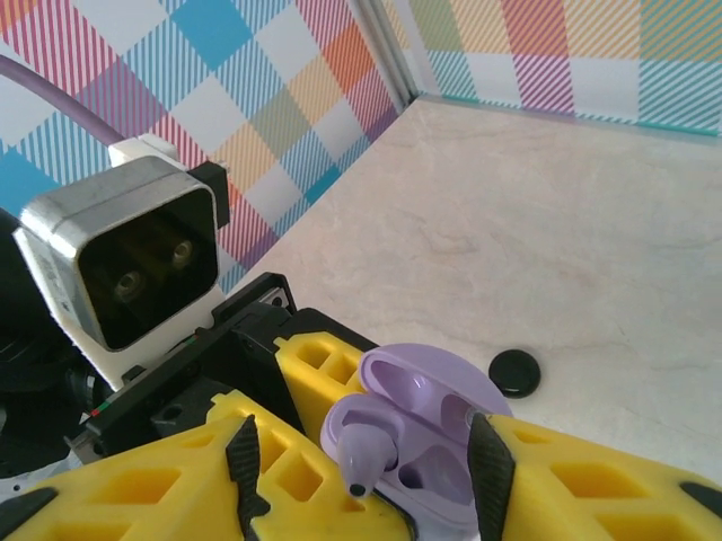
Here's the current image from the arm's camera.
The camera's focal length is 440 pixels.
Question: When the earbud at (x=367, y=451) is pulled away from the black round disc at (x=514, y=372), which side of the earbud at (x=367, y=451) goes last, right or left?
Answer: right

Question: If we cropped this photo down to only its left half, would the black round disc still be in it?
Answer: no

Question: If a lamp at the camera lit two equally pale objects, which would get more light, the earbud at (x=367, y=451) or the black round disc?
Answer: the earbud

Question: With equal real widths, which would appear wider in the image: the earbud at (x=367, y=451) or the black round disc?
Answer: the earbud

